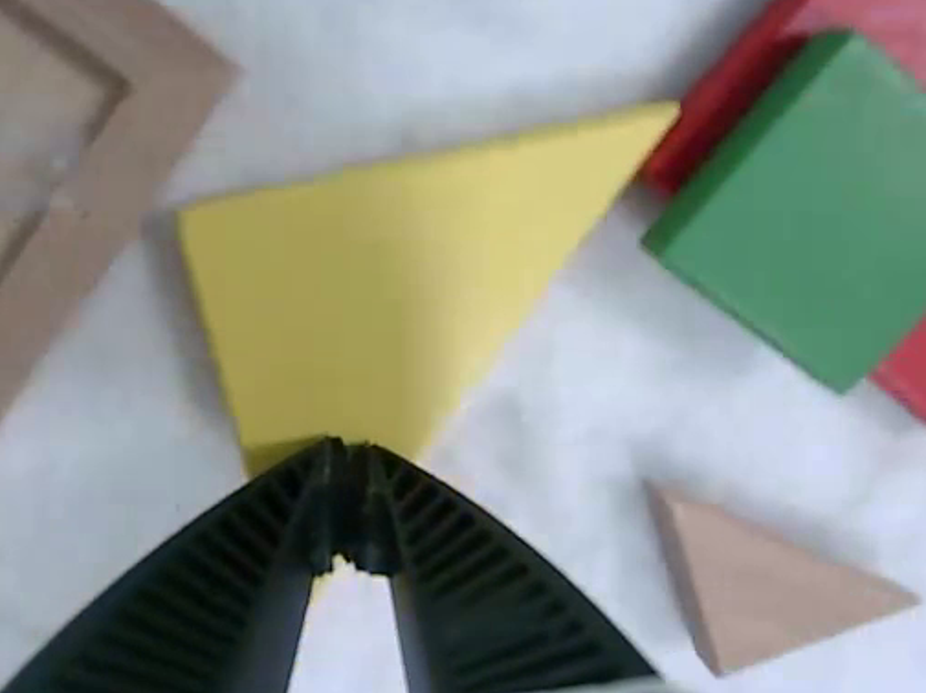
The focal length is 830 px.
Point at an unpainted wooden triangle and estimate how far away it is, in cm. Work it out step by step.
Pixel: (758, 587)
Opposite edges: (727, 672), (786, 540)
Size in pixels = √((786 - 727)² + (672 - 540)²) = 145 px
Physical size ≈ 2.6 cm
Distance from the camera = focal length · physical size / size in pixels = 830 · 2.6 / 145 = 14.9 cm
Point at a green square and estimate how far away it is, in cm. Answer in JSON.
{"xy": [822, 202], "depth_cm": 12.0}
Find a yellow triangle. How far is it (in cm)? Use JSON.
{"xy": [391, 294], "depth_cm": 12.7}
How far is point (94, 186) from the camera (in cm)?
12.6
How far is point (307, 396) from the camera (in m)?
0.132
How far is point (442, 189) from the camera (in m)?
0.123
